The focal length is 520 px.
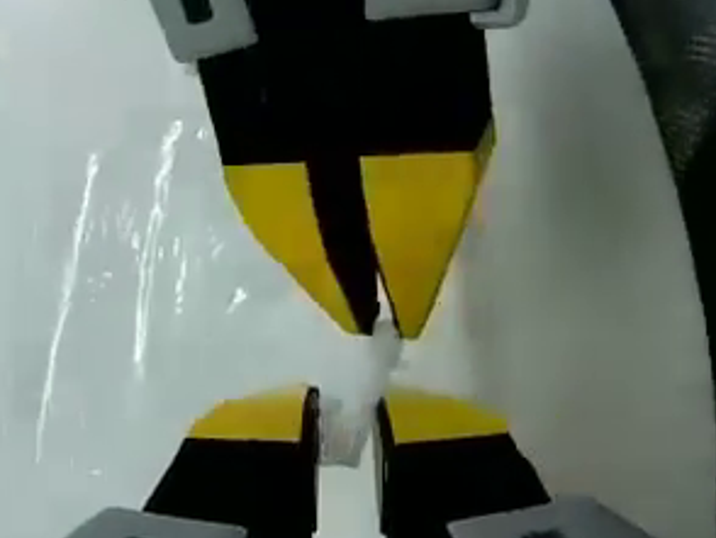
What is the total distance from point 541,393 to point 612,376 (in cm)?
2.1

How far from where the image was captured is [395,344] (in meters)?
0.12

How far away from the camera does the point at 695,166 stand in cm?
15.0

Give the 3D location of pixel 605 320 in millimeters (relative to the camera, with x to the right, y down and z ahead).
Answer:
(73, 18, 142)

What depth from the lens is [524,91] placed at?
0.18m

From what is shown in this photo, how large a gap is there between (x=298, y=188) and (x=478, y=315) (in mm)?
83

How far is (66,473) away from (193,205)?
0.14m

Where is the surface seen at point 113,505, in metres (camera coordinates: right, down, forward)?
(-0.099, 0.106, 0.185)

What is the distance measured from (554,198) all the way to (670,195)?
0.131ft

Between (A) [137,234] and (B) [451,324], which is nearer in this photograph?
(B) [451,324]

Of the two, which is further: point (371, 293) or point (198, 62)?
point (371, 293)

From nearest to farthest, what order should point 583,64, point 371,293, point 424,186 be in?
point 424,186
point 371,293
point 583,64

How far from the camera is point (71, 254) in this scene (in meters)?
0.25

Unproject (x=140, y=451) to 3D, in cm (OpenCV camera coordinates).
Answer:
(-8.6, 7.9, 19.0)

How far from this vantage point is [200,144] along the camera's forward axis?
23.5cm

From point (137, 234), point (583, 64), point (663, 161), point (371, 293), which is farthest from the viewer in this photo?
point (137, 234)

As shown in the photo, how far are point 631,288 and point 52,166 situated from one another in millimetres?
323

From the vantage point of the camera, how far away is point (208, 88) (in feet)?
0.31

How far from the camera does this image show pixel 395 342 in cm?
12.1

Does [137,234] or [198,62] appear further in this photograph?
[137,234]

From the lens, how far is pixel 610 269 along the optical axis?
0.15 meters

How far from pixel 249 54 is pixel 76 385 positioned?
0.643 feet

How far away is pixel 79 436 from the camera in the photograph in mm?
205
